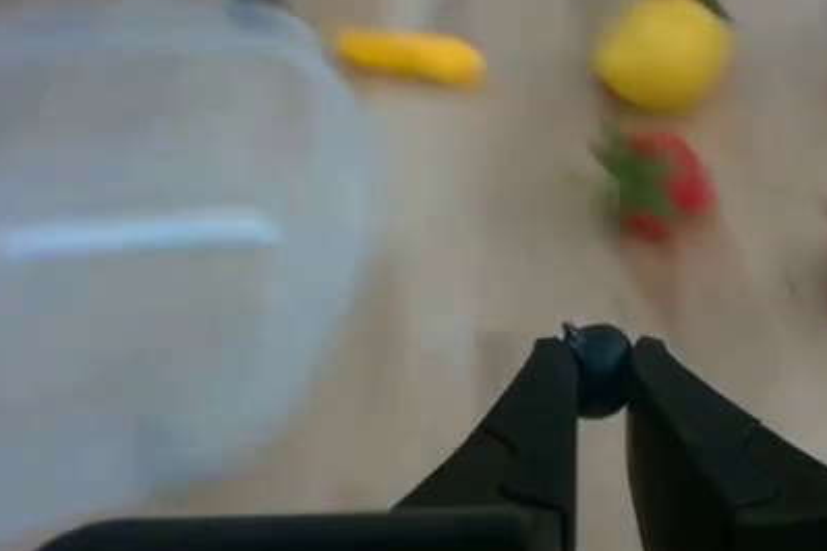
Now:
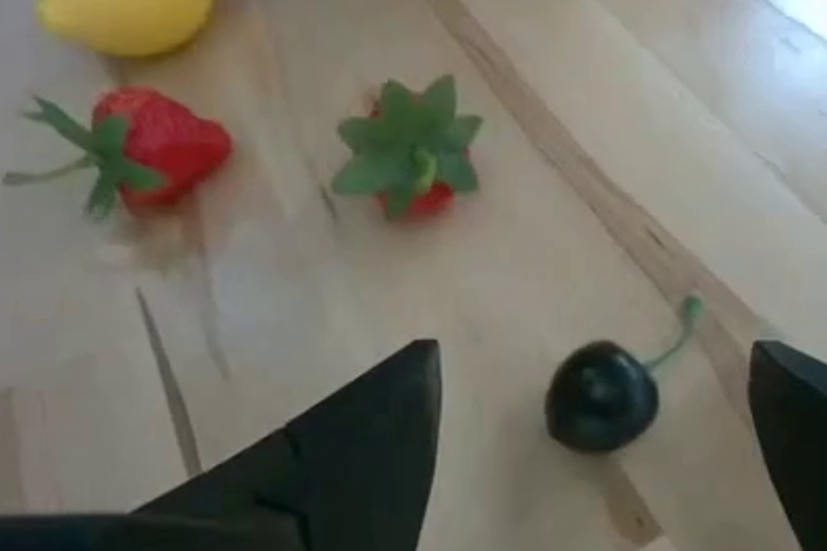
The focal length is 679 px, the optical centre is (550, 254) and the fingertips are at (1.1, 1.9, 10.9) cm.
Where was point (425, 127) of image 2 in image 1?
out of view
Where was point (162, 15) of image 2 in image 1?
[684, 83]
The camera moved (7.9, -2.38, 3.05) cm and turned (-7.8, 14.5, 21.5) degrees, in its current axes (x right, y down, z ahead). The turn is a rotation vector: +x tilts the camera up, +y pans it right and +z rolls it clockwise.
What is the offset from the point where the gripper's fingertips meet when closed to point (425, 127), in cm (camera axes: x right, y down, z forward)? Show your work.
Match in image 1: out of view, so can't triangulate
Depth ≈ 17.8 cm
Right of the camera = (x - centre x) × depth / focal length = (425 - 550) × 17.8 / 679 = -3.3 cm
Down from the camera = (y - centre y) × depth / focal length = (127 - 254) × 17.8 / 679 = -3.3 cm
Offset = (right, down, depth) - fingertips = (-3.3, -3.3, 17.8) - (1.1, 1.9, 10.9) = (-4.4, -5.2, 6.9) cm
Would closing now pinch that exact spot? no
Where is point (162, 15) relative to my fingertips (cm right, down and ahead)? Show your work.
Match in image 1: (684, 83)
Lens distortion: small
Corrected for the turn = (684, 83) rotated by (7.8, -14.5, -21.5) degrees = (424, -23)
Shift in x = 424 - 162 = 262 px
Pixels from centre = 424 - 550 = -126 px
Depth = (focal length × move right - pixels from centre × move ahead) / shift = (679 × 7.9 - (-126) × 3.05) / 262 = (5364.1 - (-384.3)) / 262 = 5748.4 / 262 = 21.9 cm
Right of the camera = (x - centre x) × depth / focal length = (162 - 550) × 21.9 / 679 = -12.5 cm
Down from the camera = (y - centre y) × depth / focal length = (15 - 254) × 21.9 / 679 = -7.7 cm
Offset = (right, down, depth) - fingertips = (-12.5, -7.7, 21.9) - (1.1, 1.9, 10.9) = (-13.6, -9.6, 11.0) cm
Would closing now pinch that exact spot? no
